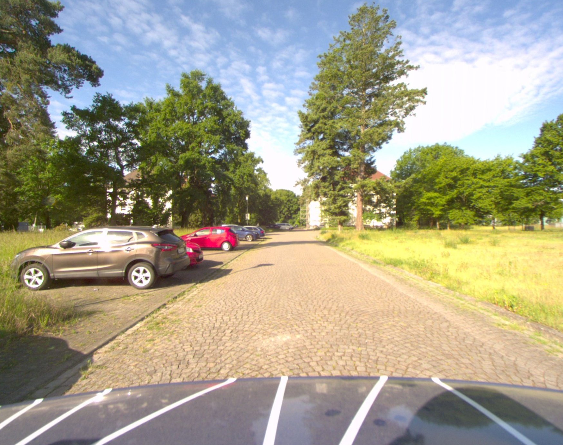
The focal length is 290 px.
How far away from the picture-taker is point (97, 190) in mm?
39652

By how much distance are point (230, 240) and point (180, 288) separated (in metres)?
9.49

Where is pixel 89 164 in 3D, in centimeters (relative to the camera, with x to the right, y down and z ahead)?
(-1985, -601, 3097)

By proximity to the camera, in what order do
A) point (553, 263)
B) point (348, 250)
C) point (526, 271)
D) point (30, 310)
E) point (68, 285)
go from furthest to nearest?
point (348, 250) > point (553, 263) > point (526, 271) > point (68, 285) > point (30, 310)

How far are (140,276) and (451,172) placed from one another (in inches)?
1685

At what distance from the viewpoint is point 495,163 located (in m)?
38.0

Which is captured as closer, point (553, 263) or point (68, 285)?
point (68, 285)

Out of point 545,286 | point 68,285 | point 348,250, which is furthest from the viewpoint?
point 348,250

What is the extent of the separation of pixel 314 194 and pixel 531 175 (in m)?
24.3

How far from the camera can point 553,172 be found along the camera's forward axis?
25810 millimetres

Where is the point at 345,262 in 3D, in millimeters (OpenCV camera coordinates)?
(2720, 1700, 12406)

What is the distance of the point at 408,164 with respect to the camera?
60.9 metres

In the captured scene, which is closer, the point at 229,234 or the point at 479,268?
the point at 479,268

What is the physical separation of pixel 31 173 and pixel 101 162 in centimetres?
2887

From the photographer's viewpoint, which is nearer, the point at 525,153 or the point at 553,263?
the point at 553,263

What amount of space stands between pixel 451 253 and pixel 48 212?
6068 cm

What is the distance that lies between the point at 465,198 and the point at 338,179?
21.4 meters

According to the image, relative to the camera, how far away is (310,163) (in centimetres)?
4646

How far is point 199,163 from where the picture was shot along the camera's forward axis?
4352 centimetres

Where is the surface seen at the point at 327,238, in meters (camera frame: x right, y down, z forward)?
(4.58, 1.57, 28.90)

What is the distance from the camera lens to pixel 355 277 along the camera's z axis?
9.00 m

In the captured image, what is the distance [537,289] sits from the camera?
6.56m

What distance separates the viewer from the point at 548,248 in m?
14.7
